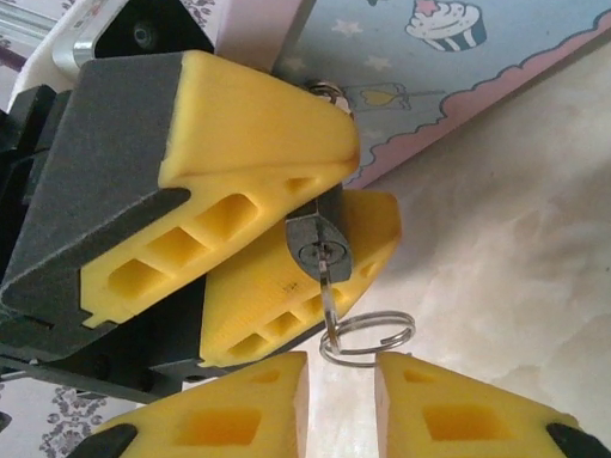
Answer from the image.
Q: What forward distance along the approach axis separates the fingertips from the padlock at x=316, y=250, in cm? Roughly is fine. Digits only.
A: 2
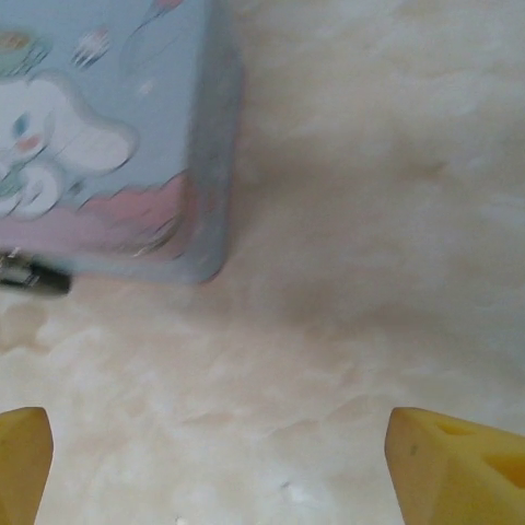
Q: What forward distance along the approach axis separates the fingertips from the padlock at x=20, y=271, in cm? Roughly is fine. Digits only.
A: 10
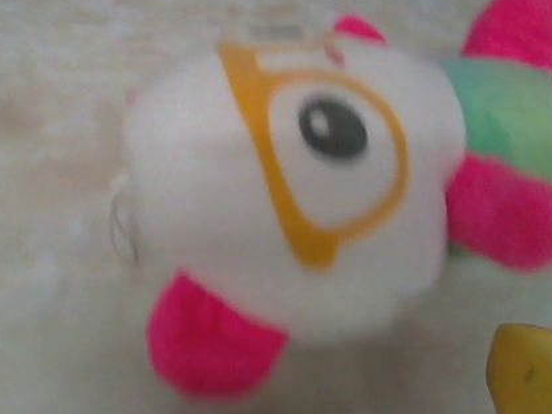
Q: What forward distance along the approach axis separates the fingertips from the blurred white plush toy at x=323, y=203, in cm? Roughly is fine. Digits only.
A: 5
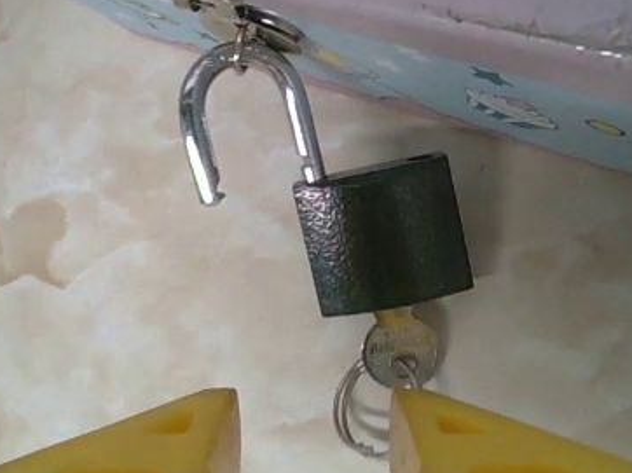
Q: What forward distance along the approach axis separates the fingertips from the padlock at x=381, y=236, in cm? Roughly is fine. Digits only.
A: 4
